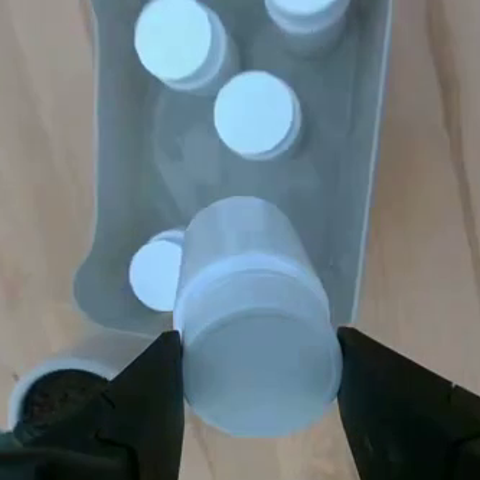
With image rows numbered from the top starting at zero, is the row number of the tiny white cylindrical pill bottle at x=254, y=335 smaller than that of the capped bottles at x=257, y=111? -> no
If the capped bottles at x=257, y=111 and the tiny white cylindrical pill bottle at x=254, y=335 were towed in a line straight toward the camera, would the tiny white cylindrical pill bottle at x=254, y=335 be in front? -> yes
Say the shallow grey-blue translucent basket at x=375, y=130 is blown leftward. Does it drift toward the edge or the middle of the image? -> the middle
